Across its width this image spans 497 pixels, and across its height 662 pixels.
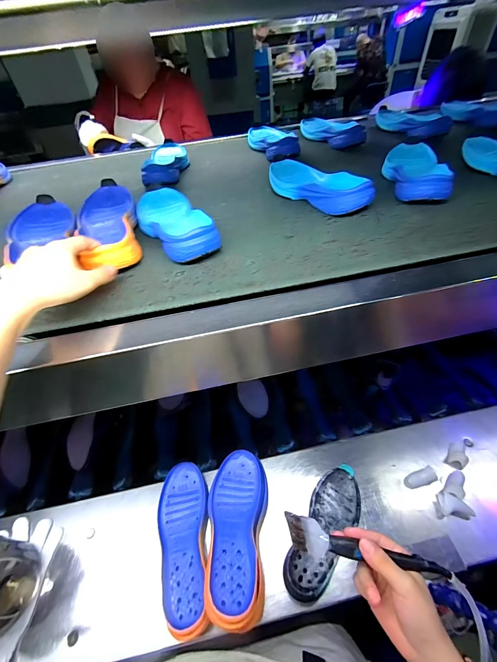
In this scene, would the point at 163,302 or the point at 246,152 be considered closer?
the point at 163,302

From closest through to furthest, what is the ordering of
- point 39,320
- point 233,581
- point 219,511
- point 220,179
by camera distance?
point 39,320, point 233,581, point 219,511, point 220,179

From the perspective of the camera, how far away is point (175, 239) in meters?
0.372

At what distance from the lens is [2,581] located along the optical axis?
45.2 centimetres

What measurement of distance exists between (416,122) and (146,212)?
678 millimetres

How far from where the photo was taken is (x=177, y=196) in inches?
19.62

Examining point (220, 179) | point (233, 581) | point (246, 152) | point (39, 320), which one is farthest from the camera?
point (246, 152)

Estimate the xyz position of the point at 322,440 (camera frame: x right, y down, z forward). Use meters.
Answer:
(0.173, 0.257, 0.664)

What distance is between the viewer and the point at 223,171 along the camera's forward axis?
0.641 m

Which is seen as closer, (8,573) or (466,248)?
(466,248)

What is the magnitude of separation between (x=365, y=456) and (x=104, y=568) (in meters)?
0.610

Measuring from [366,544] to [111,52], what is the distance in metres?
1.477

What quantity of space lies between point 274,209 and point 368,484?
1.788 feet

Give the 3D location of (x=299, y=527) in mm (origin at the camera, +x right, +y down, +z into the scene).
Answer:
(58, 222, 320)

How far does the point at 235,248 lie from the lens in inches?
16.05

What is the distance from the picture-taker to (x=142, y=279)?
377 millimetres

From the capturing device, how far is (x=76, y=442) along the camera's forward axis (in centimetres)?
64.2

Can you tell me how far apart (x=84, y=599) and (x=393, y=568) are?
2.126 ft

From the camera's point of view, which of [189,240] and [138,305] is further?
[189,240]

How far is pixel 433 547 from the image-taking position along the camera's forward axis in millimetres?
480

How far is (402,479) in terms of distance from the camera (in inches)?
21.79

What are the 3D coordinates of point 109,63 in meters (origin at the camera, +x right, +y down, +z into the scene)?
(-0.481, -0.927, 0.985)

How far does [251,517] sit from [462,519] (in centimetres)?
37.7
